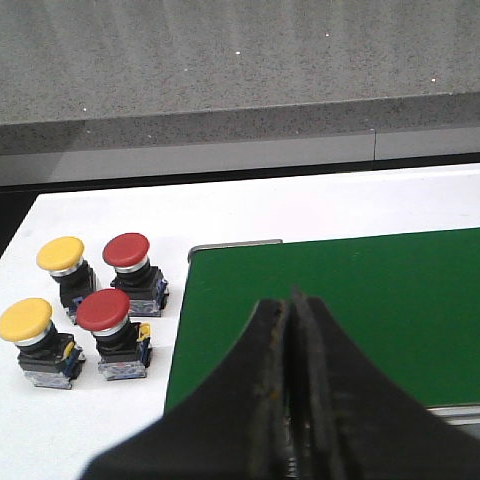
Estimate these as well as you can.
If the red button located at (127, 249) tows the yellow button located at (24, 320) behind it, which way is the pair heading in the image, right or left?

right

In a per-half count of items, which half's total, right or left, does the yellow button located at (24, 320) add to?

left

